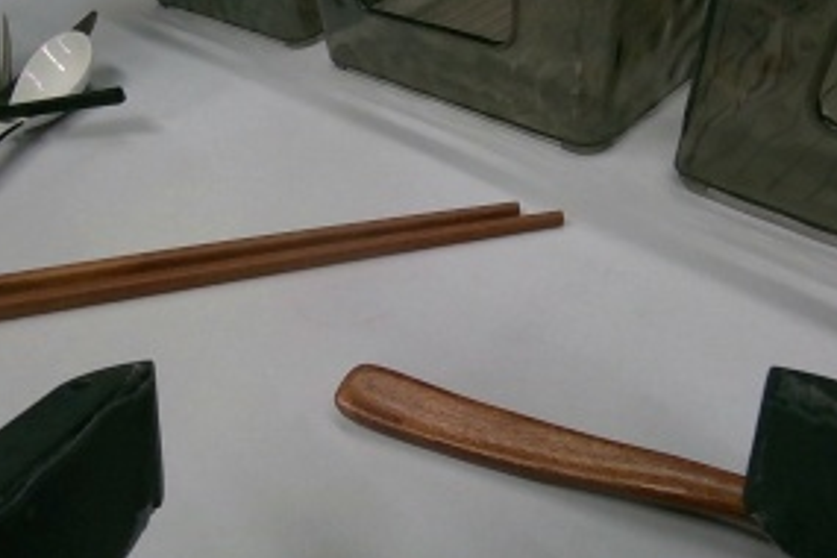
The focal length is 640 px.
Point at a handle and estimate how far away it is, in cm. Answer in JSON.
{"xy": [403, 406], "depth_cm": 15.8}
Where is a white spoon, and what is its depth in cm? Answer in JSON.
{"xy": [57, 69], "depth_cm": 31.9}
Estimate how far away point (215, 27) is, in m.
0.359
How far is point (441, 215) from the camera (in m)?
0.207
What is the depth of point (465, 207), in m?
0.215
